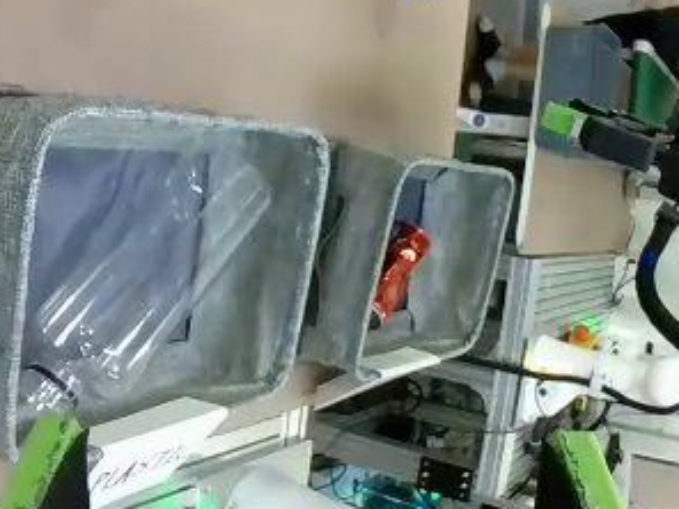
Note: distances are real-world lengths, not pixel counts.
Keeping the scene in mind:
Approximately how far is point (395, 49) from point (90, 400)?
514 millimetres

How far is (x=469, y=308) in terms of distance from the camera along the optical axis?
0.942 m

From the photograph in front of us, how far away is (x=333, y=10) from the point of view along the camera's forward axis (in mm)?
749

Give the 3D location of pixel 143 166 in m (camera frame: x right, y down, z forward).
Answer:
(-0.135, -0.061, 0.557)

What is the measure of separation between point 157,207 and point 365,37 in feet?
1.110

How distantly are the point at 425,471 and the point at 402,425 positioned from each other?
0.151m

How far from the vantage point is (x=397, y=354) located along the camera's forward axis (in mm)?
844

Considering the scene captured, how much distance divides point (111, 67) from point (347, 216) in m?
0.264

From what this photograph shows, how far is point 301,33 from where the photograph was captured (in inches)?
27.94

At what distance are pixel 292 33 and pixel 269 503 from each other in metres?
0.492

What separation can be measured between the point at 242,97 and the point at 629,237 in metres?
1.721

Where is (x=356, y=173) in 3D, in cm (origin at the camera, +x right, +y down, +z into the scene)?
(1.5, -7.1, 71.4)

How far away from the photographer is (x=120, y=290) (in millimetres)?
547

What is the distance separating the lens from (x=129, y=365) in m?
0.564

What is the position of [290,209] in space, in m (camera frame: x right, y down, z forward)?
(-0.036, -0.033, 0.602)

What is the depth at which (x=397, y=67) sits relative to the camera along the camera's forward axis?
34.27 inches

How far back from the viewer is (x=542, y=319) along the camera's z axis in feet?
5.497

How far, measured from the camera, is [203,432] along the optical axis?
0.577m
